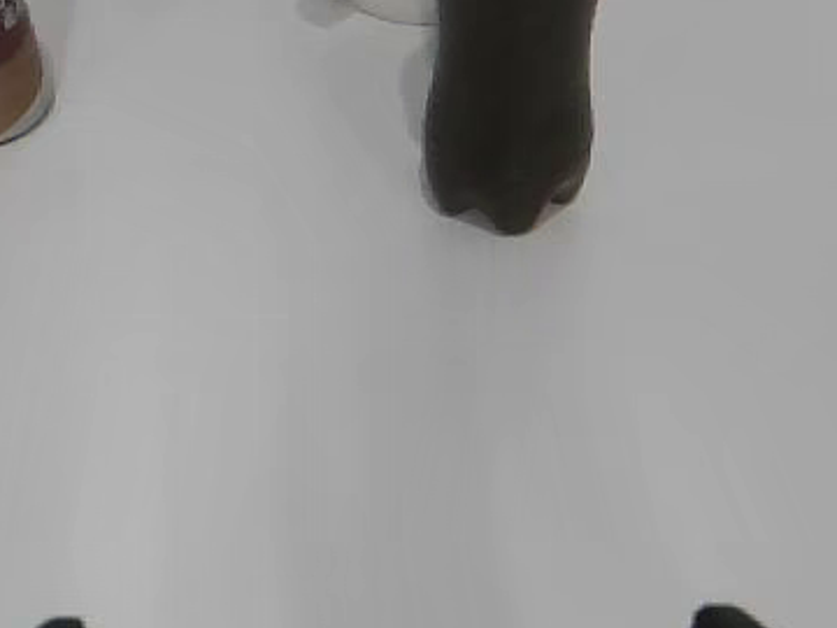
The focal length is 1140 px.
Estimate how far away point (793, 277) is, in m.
0.40
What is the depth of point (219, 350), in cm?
38.2
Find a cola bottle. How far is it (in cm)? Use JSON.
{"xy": [508, 126], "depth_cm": 37.7}
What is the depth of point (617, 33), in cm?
48.3
